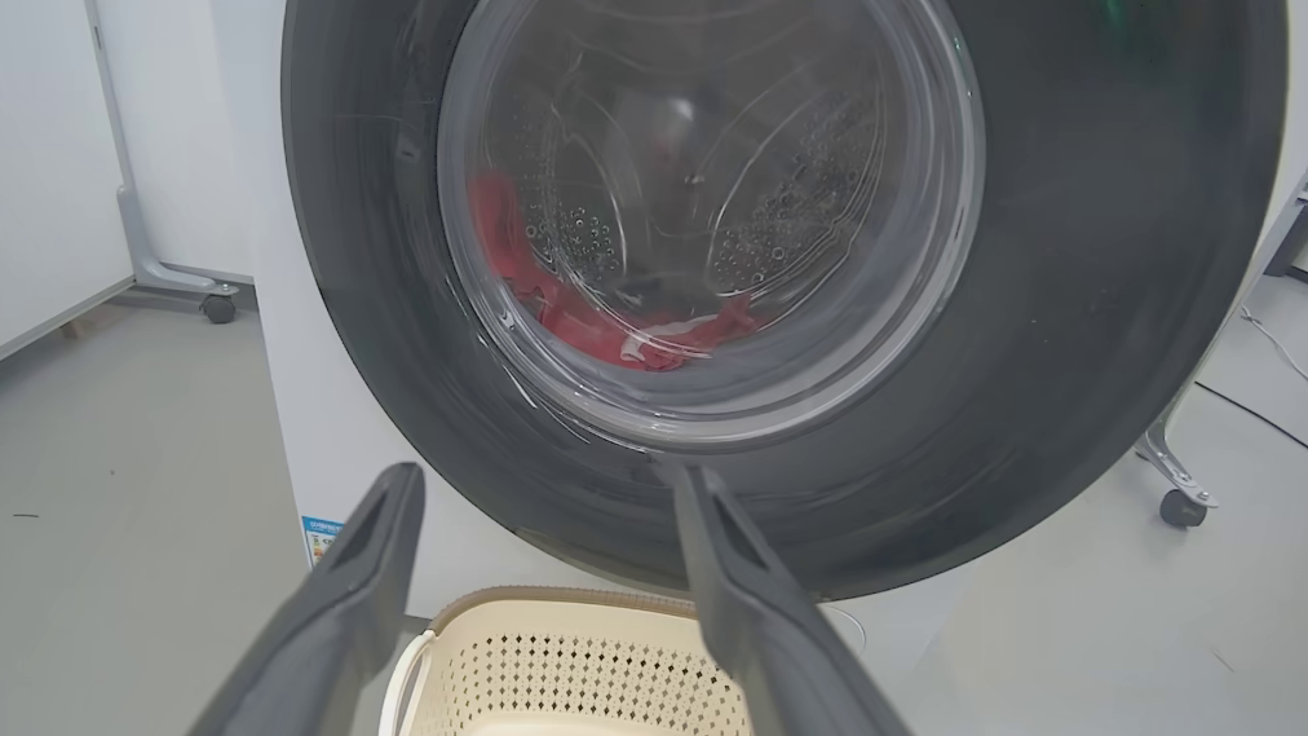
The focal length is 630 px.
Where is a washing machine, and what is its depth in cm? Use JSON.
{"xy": [764, 201], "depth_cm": 39.3}
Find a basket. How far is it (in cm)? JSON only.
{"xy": [564, 728], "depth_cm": 51.0}
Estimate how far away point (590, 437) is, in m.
0.433
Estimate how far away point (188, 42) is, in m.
0.882
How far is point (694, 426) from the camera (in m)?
0.423
